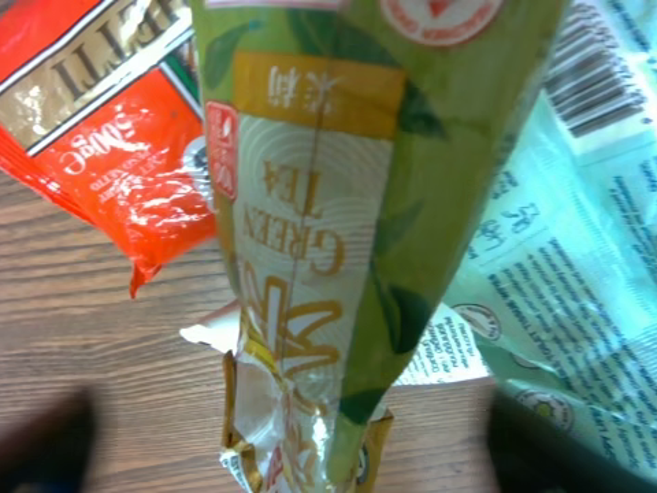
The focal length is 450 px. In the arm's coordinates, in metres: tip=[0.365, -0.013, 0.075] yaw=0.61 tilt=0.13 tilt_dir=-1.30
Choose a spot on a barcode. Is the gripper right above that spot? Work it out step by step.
Barcode: pixel (596, 96)
Going straight down, the gripper lands at: (287, 407)
Error right in the picture ≈ 0.058 m
Error up in the picture ≈ 0.060 m
Picture right, in the arm's axes = (cos(yaw), sin(yaw)) = (cos(0.61), sin(0.61)) = (0.820, 0.573)
Picture up, in the arm's axes = (-sin(yaw), cos(yaw)) = (-0.573, 0.820)
Move = error right · picture right + error up · picture up = 0.058 · (0.820, 0.573) + 0.060 · (-0.573, 0.820) = (0.013, 0.082) m
Target = tip + move = (0.365, -0.013) + (0.013, 0.082) = (0.378, 0.069) m
Distance to move = √(0.013² + 0.082²) = 0.083 m
Lined up (within 0.02 m)? 0.083 ≥ 0.02, so no
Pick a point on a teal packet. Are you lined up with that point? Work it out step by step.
Teal packet: pixel (589, 292)
Going straight down, the gripper lands at: (287, 407)
Error right in the picture ≈ 0.066 m
Error up in the picture ≈ 0.018 m
Picture right, in the arm's axes = (cos(yaw), sin(yaw)) = (cos(0.61), sin(0.61)) = (0.820, 0.573)
Picture up, in the arm's axes = (-sin(yaw), cos(yaw)) = (-0.573, 0.820)
Move = error right · picture right + error up · picture up = 0.066 · (0.820, 0.573) + 0.018 · (-0.573, 0.820) = (0.044, 0.053) m
Target = tip + move = (0.365, -0.013) + (0.044, 0.053) = (0.409, 0.040) m
Distance to move = √(0.044² + 0.053²) = 0.069 m
Lined up (within 0.02 m)? 0.069 ≥ 0.02, so no
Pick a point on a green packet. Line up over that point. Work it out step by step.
Green packet: pixel (367, 93)
Going straight down, the gripper lands at: (287, 407)
Error right in the picture ≈ 0.010 m
Error up in the picture ≈ 0.066 m
Picture right, in the arm's axes = (cos(yaw), sin(yaw)) = (cos(0.61), sin(0.61)) = (0.820, 0.573)
Picture up, in the arm's axes = (-sin(yaw), cos(yaw)) = (-0.573, 0.820)
Move = error right · picture right + error up · picture up = 0.010 · (0.820, 0.573) + 0.066 · (-0.573, 0.820) = (-0.030, 0.060) m
Target = tip + move = (0.365, -0.013) + (-0.030, 0.060) = (0.335, 0.047) m
Distance to move = √((-0.030)² + 0.060²) = 0.067 m
Lined up before moving (within 0.02 m)? 0.067 ≥ 0.02, so no
